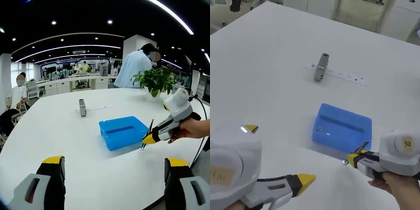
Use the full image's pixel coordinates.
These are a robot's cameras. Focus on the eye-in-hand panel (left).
straight-line distance the spot at pixel (87,76) to the green plant @ (156,80) = 274.7 cm
the green plant @ (156,80) camera distance = 59.5 cm
the spot at pixel (139,35) depth from viewpoint = 238.8 cm
